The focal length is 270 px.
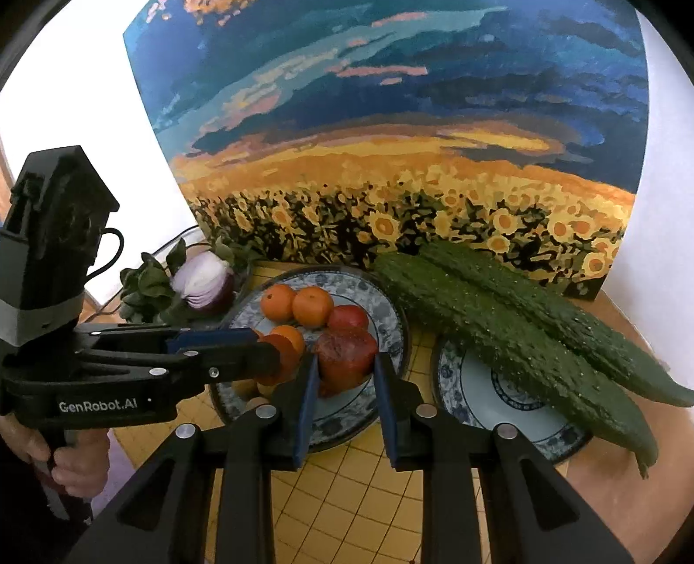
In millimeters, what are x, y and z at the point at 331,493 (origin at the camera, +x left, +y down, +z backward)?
(10, 138, -137)

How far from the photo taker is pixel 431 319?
6.62 inches

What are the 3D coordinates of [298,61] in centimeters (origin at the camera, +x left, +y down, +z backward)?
(3.5, -16.2, -14.6)

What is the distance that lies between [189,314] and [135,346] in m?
0.129

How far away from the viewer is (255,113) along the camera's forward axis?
19.1 centimetres

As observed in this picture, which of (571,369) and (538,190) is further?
(538,190)

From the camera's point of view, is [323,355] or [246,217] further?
[246,217]

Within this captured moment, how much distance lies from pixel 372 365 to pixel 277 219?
8.17 inches

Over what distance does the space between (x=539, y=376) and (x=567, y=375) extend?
0.019 metres

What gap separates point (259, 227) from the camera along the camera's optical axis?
0.294 m

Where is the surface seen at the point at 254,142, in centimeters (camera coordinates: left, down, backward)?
(8.4, -12.8, -21.3)

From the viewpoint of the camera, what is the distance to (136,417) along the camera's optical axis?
0.061 metres

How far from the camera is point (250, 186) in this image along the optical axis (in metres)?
0.254

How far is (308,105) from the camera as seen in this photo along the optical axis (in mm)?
173

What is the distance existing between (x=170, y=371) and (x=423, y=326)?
0.600 ft

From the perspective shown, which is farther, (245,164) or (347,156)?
(245,164)

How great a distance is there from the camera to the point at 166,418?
72mm

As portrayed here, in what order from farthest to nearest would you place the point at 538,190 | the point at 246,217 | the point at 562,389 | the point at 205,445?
the point at 246,217 > the point at 538,190 > the point at 562,389 > the point at 205,445

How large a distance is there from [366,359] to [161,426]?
0.235m

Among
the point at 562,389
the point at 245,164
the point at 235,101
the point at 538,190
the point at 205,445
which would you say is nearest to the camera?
the point at 205,445

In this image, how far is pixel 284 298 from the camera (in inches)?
8.92

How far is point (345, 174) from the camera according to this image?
0.208 m

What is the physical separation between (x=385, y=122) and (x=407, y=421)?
0.179 metres
